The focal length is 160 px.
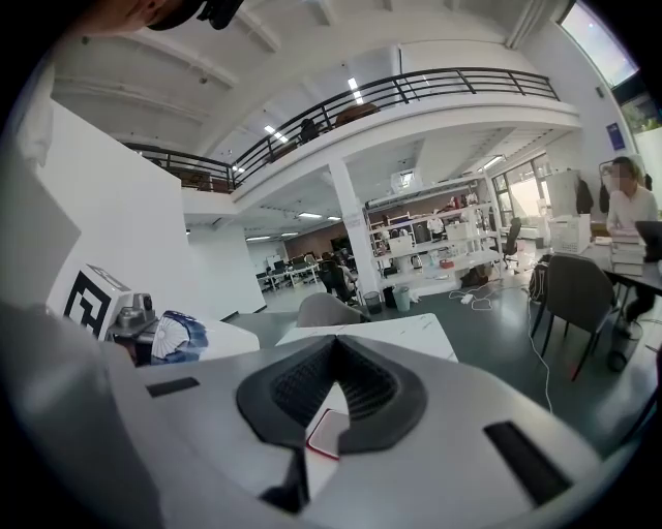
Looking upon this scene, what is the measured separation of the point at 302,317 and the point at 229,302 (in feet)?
12.513

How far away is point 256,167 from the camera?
10.076ft

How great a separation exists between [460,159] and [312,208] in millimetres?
4642

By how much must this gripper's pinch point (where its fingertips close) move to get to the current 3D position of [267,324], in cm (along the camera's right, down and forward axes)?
(-142.3, 130.5, 285.8)

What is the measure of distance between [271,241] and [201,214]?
3.485 meters

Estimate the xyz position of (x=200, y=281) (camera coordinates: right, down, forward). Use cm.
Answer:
(-333.2, 52.8, 310.0)

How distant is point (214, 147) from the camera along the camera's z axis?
3.384 meters

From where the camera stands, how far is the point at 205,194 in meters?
2.495

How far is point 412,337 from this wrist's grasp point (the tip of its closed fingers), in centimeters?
51.0

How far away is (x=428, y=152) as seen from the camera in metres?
2.569

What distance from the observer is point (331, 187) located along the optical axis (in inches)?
151.99

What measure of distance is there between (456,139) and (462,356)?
3.620m

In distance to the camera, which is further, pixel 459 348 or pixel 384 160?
pixel 384 160

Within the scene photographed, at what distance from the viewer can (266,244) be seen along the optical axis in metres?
5.754

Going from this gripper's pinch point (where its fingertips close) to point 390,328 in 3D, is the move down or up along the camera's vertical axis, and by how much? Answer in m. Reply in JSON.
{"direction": "down", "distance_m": 0.219}

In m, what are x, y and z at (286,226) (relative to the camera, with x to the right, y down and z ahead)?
(-1.897, -1.274, 5.707)

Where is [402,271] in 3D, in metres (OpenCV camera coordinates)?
(1.179, 0.196, 2.610)

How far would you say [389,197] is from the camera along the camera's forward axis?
81.88 inches

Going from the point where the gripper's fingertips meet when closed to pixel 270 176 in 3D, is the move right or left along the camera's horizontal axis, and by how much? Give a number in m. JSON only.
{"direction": "left", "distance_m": 1.179}

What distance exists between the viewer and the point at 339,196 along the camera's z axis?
7.490 ft

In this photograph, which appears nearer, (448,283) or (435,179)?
(448,283)

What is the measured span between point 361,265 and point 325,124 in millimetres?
2834

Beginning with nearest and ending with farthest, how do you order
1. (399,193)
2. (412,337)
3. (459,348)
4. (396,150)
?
(412,337)
(459,348)
(399,193)
(396,150)

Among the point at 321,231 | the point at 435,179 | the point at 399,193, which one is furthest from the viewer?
the point at 321,231

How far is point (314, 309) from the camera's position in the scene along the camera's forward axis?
108.2 centimetres

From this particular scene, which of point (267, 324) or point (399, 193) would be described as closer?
point (399, 193)

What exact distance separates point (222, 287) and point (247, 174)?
2.983 metres
